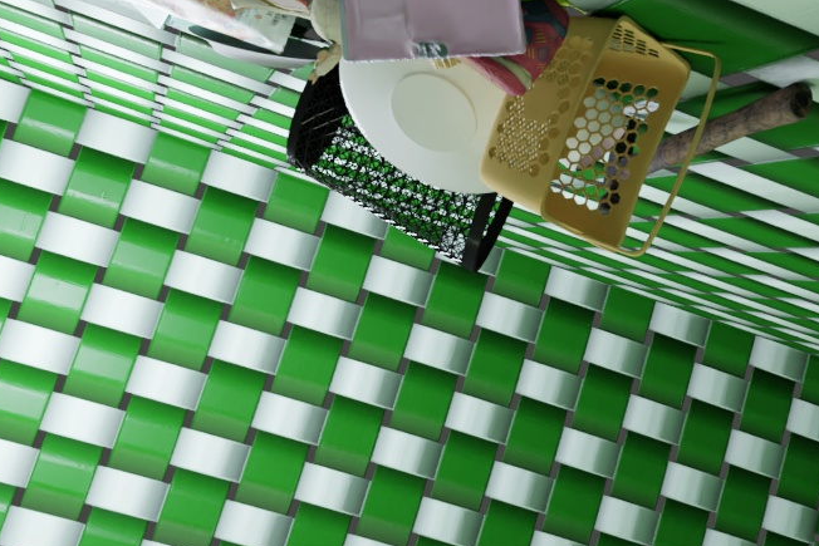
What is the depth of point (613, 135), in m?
0.922
